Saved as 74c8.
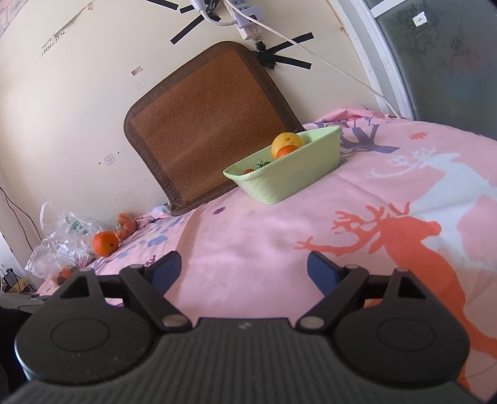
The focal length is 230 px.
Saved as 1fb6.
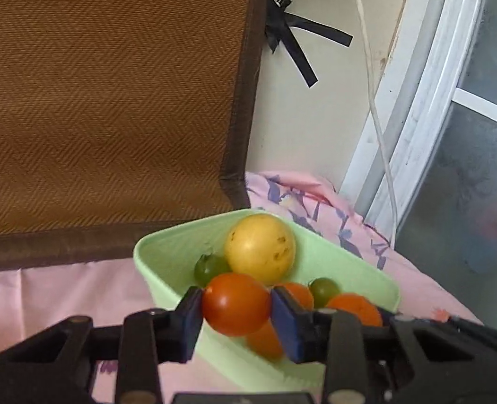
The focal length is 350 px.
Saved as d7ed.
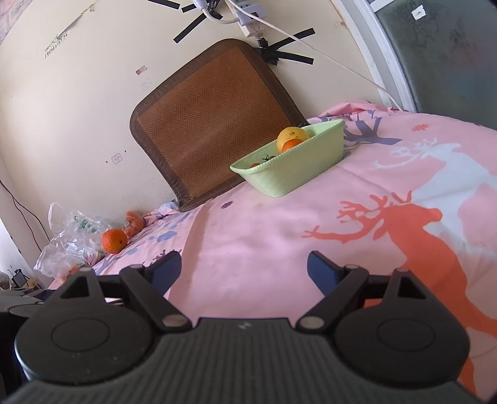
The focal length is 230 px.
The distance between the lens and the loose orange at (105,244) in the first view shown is 18.6 inches.
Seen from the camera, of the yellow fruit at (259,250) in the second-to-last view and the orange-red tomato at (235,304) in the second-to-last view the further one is the yellow fruit.
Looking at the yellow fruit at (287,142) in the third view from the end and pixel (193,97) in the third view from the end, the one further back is pixel (193,97) in the third view from the end.
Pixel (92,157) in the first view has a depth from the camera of 23.1 inches.
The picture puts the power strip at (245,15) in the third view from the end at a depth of 14.9 inches.
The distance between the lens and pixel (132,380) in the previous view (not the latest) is 2.5 inches.
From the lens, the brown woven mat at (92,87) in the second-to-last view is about 12.0 inches away.
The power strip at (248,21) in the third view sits 16.5 inches from the camera.
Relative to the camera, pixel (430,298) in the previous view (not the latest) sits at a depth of 14.8 inches.
